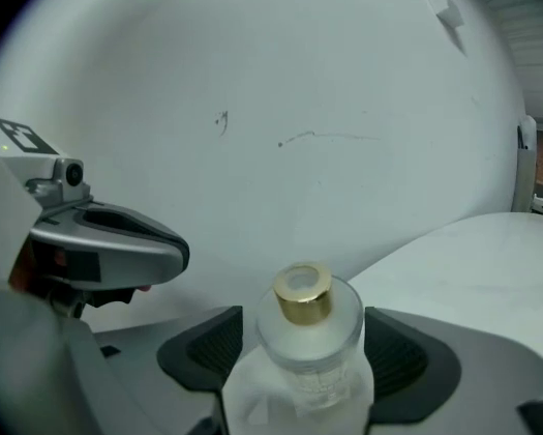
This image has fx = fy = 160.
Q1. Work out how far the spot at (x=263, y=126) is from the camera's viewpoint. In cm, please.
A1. Roughly 16.9 cm.

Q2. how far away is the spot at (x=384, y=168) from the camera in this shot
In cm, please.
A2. Roughly 19.3 cm.

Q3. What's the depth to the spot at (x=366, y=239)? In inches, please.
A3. Roughly 8.8 in.

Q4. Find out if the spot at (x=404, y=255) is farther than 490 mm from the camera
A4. Nope.

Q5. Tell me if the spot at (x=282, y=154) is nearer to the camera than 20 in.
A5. Yep.

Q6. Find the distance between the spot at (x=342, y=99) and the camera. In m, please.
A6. Roughly 0.165 m.

